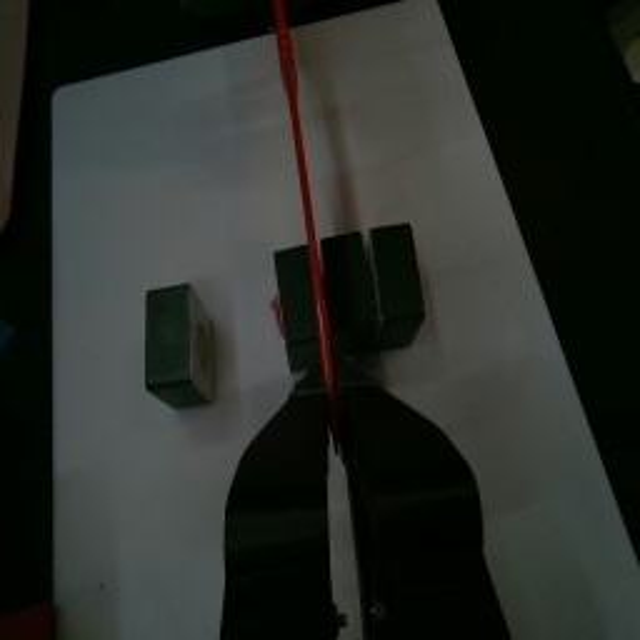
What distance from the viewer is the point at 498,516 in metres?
0.16

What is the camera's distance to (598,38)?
23.1 cm

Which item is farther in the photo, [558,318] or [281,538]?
[558,318]

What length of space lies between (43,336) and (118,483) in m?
0.07

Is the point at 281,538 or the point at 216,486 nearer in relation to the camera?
the point at 281,538

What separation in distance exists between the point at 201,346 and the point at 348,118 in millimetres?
128

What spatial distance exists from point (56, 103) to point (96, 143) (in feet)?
0.13

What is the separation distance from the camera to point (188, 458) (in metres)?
0.18

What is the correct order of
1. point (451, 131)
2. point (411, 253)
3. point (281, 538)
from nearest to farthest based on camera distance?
point (281, 538)
point (411, 253)
point (451, 131)

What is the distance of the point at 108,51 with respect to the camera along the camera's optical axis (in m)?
0.25

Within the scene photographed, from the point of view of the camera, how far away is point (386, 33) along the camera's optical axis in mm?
236

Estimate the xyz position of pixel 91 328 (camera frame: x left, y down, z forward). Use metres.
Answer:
(0.119, 0.003, 0.196)

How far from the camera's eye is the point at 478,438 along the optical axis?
0.17m

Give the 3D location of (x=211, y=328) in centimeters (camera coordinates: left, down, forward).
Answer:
(5.4, 0.3, 18.7)

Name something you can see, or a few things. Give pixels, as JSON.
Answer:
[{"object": "blade", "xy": [298, 151]}, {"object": "dark green sushi roll", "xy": [348, 283]}]

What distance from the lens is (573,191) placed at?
0.671 feet

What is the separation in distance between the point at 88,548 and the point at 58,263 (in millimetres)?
114

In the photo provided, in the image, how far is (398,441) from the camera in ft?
0.29
